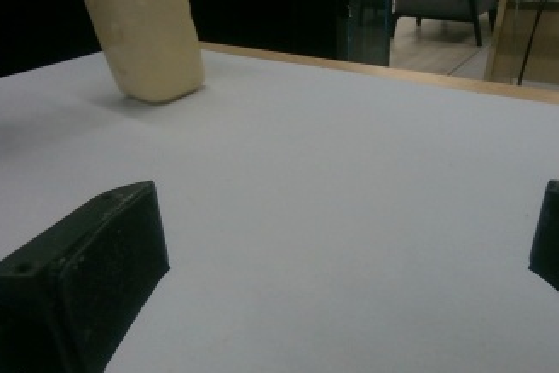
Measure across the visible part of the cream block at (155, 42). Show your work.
Physical span ≈ 10.0 cm
Opposite edges: (105, 56), (194, 32)
Span in pixels = sqrt((194 - 105)^2 + (56 - 32)^2) = 92 px
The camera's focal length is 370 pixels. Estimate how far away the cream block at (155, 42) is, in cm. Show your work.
Depth = focal length * physical span / span in pixels = 370 * 10.0 / 92 = 40.2 cm
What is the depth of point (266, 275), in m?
0.203
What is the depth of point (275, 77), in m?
0.478
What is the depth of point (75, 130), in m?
0.375
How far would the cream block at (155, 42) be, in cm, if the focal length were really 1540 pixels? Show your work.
Depth = focal length * physical span / span in pixels = 1540 * 10.0 / 92 = 167.4 cm
